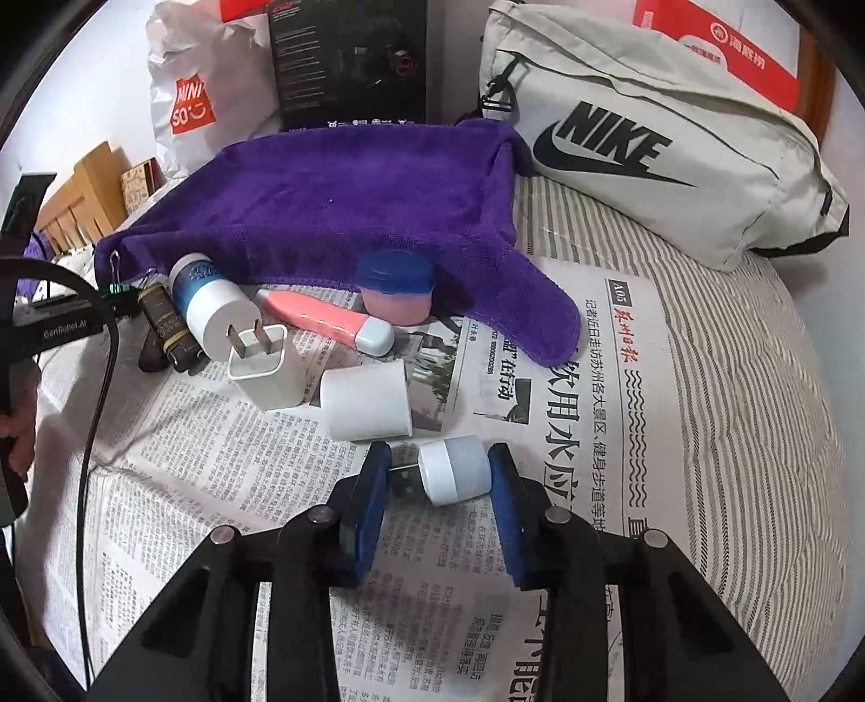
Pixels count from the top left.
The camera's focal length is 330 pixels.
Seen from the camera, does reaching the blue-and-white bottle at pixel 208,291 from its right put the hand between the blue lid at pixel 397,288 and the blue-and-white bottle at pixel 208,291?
Yes
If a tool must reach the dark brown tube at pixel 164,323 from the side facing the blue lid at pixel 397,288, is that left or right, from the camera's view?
Right
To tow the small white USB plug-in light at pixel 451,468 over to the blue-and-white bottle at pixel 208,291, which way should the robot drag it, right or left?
Left
